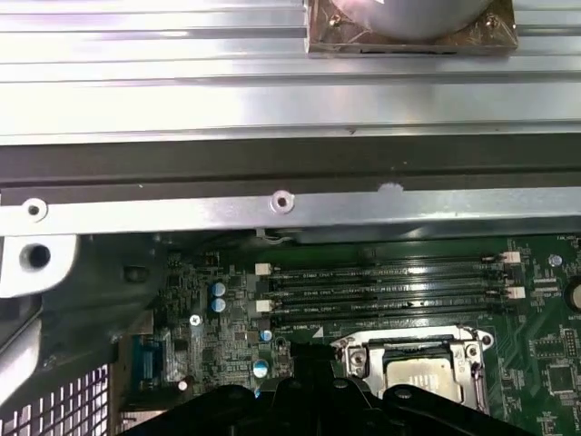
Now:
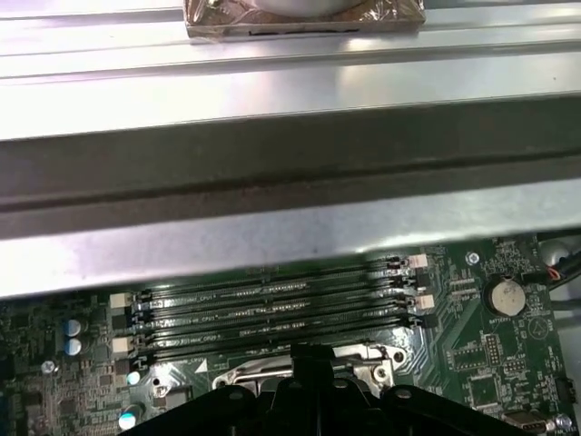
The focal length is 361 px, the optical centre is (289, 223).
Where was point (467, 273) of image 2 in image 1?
[550, 273]
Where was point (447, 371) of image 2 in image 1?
[528, 357]
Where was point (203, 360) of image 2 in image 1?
[320, 327]
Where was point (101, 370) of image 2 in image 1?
[236, 327]
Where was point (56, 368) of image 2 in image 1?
[201, 322]
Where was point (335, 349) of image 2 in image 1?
[432, 327]
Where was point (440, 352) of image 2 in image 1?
[523, 340]
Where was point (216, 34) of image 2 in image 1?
[332, 50]
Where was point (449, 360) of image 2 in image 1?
[531, 347]
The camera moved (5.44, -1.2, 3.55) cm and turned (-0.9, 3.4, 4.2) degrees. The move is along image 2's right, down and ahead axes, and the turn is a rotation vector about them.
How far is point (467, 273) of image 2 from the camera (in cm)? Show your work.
Same point in image 1: (550, 273)
Lens distortion: small
With the camera's turn undone = (550, 273) rotated by (0.9, -3.4, -4.2) degrees = (521, 248)
Disparity in x = 521 − 467 = 54 px
Pixels from centre = 521 − 289 = 232 px
Depth = (focal length × move right − pixels from centre × move ahead) / disparity = (361 × 5.44 − 232 × 3.55) / 54 = (1963.84 − 823.6) / 54 = 1140.24 / 54 = 21.1 cm
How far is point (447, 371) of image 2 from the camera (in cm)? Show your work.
Same point in image 1: (528, 357)
Lens distortion: small
With the camera's turn undone = (528, 357) rotated by (0.9, -3.4, -4.2) degrees = (506, 329)
Disparity in x = 506 − 447 = 59 px
Pixels from centre = 506 − 289 = 217 px
Depth = (focal length × move right − pixels from centre × move ahead) / disparity = (361 × 5.44 − 217 × 3.55) / 59 = (1963.84 − 770.35) / 59 = 1193.49 / 59 = 20.2 cm
